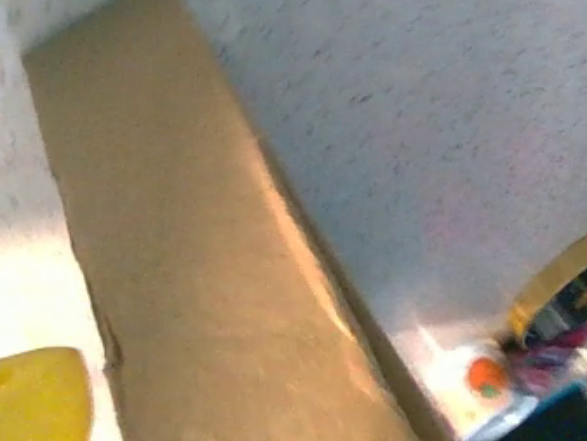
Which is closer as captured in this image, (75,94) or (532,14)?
(75,94)

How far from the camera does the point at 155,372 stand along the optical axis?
5.82 inches

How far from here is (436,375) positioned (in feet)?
1.954

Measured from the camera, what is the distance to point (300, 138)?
0.294m

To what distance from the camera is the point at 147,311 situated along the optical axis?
154mm

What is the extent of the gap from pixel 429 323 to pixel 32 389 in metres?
0.460

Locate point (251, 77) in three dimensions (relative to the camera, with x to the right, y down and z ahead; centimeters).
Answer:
(-1.6, -5.4, 25.4)

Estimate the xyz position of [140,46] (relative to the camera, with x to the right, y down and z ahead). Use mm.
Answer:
(-43, -50, 191)

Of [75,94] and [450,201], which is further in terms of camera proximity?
[450,201]

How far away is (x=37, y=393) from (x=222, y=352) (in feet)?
0.209

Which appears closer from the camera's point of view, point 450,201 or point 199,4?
point 199,4

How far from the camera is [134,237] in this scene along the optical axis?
0.163 m

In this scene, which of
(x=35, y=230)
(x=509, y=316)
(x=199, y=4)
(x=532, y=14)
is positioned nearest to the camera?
(x=199, y=4)

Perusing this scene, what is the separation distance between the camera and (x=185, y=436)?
14.1cm

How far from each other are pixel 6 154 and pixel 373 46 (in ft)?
0.467

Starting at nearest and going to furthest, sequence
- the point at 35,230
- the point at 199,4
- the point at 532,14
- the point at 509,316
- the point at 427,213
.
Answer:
the point at 199,4, the point at 35,230, the point at 532,14, the point at 427,213, the point at 509,316

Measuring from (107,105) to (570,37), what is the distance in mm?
243

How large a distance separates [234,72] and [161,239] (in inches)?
4.18

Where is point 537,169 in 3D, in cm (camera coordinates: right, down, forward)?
(15.3, -3.2, 41.5)

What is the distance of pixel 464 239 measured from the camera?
44.3cm

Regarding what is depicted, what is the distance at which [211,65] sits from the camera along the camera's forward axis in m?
0.180

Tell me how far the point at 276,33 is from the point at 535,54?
15.0cm

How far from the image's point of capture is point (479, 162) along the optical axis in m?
0.377
